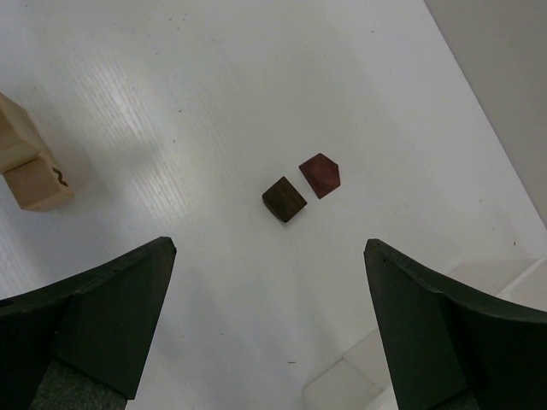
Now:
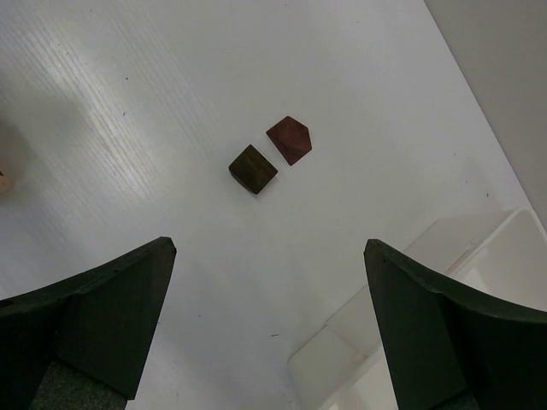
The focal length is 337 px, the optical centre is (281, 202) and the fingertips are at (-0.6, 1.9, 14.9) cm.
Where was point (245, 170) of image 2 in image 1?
[277, 199]
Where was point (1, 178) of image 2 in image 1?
[65, 189]
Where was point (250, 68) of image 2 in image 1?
[289, 108]
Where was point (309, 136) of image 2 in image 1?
[339, 172]
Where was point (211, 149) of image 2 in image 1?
[247, 177]
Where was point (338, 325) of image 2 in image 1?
[356, 359]
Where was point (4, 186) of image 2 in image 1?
[67, 195]
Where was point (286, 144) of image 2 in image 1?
[317, 179]
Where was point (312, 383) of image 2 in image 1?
out of view
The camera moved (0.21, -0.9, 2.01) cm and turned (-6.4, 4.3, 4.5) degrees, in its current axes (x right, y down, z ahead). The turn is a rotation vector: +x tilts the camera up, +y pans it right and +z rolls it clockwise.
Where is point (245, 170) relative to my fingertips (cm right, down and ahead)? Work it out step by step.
Same point in image 1: (277, 199)
Lens distortion: small
Corrected for the turn = (277, 199) rotated by (6.4, -4.3, -4.5) degrees = (250, 162)
Shift in y = 162 - 170 = -8 px, too small to triangulate
Depth: about 29.7 cm
Right of the camera = (x - centre x) * depth / focal length = (245 - 281) * 29.7 / 337 = -3.2 cm
Down from the camera = (y - centre y) * depth / focal length = (170 - 202) * 29.7 / 337 = -2.8 cm
Offset = (right, down, depth) - fingertips = (-3.2, -2.8, 29.7) - (-0.6, 1.9, 14.9) = (-2.6, -4.7, 14.8) cm
Would closing now pinch that exact spot? no
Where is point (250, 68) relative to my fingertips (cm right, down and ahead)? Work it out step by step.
Same point in image 1: (289, 108)
Lens distortion: small
Corrected for the turn = (289, 108) rotated by (6.4, -4.3, -4.5) degrees = (254, 66)
Shift in x = 254 - 250 = 4 px, too small to triangulate
Depth: about 31.8 cm
Right of the camera = (x - centre x) * depth / focal length = (250 - 281) * 31.8 / 337 = -2.9 cm
Down from the camera = (y - centre y) * depth / focal length = (68 - 202) * 31.8 / 337 = -12.6 cm
Offset = (right, down, depth) - fingertips = (-2.9, -12.6, 31.8) - (-0.6, 1.9, 14.9) = (-2.3, -14.5, 16.9) cm
Would closing now pinch that exact spot? no
